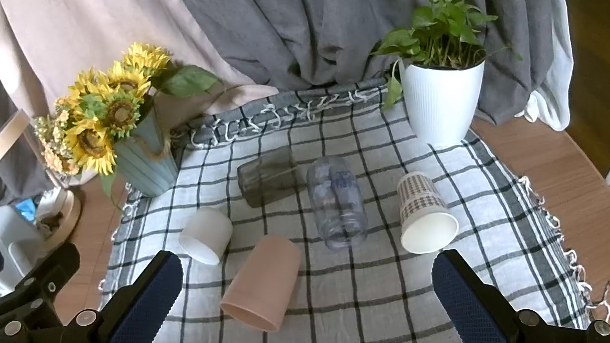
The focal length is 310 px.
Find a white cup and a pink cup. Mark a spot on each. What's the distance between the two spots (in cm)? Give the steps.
White cup: pixel (204, 239), depth ≈ 38.6 cm
Pink cup: pixel (256, 297), depth ≈ 30.4 cm
Offset across the image ≈ 9.4 cm
Depth offset = 38.6 − 30.4 = 8.2 cm
Distance = √(offset across the image² + depth offset²) = √(9.4² + 8.2²) = 12.5 cm
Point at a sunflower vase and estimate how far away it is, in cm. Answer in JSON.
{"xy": [146, 163], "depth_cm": 50.3}
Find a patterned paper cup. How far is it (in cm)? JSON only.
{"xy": [430, 226], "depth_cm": 33.5}
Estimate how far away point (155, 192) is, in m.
0.56
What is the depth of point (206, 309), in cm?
36.9
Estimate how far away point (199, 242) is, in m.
0.38
